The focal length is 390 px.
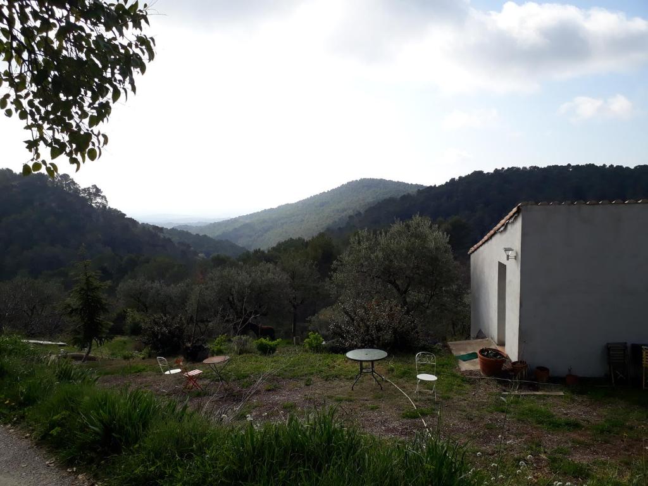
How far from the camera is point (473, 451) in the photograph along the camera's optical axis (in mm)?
4770

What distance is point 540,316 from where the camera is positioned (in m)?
7.99

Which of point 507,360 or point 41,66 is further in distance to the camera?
point 507,360

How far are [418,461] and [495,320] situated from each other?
8.52 metres

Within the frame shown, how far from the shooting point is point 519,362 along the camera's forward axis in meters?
7.93

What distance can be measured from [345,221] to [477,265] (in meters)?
45.7

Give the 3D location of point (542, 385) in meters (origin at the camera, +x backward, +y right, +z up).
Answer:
(-7.70, 4.29, -2.79)

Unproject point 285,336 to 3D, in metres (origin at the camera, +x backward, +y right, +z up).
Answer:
(-26.95, -2.63, -6.46)

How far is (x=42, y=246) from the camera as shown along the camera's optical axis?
36.6m

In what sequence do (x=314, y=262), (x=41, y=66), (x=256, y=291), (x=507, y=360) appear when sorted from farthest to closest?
(x=314, y=262), (x=256, y=291), (x=507, y=360), (x=41, y=66)

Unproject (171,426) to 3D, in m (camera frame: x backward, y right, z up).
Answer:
(-3.51, -1.36, -1.64)

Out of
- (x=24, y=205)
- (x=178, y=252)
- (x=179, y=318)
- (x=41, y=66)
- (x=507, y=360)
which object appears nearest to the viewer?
(x=41, y=66)

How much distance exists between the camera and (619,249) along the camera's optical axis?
7.70 meters

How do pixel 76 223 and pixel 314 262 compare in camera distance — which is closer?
pixel 314 262

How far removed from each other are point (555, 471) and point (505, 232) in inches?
232

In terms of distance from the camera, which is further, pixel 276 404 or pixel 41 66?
pixel 276 404

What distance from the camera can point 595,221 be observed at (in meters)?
7.77

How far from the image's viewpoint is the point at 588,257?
7.79 metres

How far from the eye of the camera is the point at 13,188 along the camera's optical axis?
44.5 m

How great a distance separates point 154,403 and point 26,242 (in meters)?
42.0

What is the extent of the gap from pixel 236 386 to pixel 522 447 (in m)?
5.52

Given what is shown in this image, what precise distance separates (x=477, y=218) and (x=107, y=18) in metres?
37.9

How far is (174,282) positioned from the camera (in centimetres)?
3288
